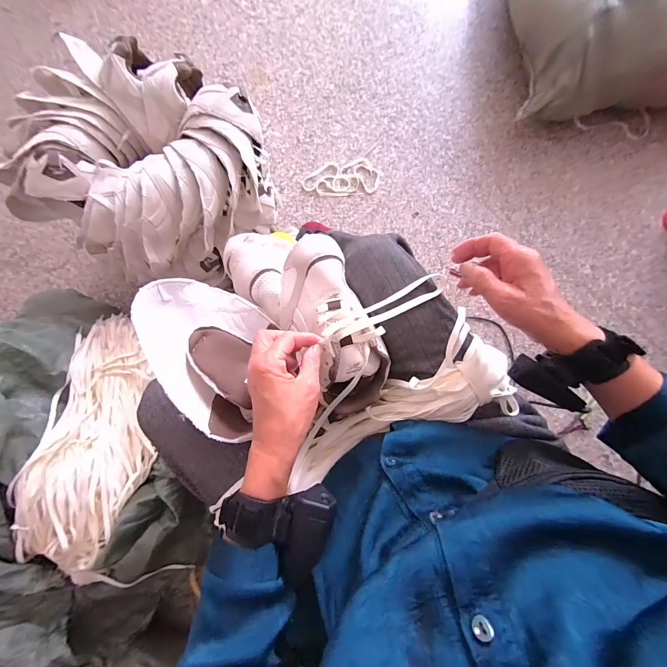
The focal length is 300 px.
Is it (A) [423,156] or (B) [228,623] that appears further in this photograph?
(A) [423,156]

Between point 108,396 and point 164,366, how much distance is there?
0.420 metres

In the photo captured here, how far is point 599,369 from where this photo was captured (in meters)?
0.268

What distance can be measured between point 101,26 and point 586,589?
64.84 inches

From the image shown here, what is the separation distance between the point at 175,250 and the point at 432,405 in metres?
0.534

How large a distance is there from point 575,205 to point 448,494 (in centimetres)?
94.2

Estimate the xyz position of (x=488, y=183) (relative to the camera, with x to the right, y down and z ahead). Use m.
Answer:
(0.437, -0.424, 0.854)

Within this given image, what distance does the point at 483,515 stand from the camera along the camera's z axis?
0.220m

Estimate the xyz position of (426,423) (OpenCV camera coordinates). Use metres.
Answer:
(0.114, 0.111, 0.371)

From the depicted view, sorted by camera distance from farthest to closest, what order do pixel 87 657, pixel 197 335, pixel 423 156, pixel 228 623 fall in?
pixel 423 156, pixel 87 657, pixel 197 335, pixel 228 623

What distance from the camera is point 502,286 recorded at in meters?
0.297

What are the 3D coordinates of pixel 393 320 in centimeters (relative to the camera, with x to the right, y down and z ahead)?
(7.6, -1.6, 38.1)

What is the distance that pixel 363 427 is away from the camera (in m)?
0.423

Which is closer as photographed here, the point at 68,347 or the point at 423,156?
the point at 68,347

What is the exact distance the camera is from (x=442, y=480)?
0.992 feet

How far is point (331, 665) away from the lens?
0.181 meters

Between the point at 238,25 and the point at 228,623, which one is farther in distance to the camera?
the point at 238,25

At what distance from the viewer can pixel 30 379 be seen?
1.866ft

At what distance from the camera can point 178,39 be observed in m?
0.950

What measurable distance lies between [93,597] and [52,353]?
52.3cm

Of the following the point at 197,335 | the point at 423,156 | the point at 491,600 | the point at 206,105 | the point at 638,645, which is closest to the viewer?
the point at 638,645

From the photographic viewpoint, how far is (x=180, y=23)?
955mm

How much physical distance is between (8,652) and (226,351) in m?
0.714
